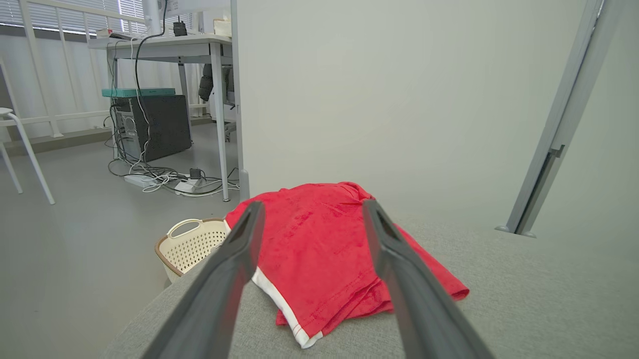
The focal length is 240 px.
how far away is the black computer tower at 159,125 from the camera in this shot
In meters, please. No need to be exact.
Around 1.99 meters
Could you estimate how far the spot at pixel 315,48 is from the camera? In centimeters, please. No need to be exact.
Around 78 centimeters
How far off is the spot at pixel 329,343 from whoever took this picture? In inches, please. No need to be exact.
Around 9 inches
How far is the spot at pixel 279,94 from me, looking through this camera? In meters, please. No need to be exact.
Around 0.89 meters
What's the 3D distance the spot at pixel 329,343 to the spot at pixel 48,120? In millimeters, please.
Around 3177 millimeters
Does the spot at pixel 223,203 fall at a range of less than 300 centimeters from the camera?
Yep
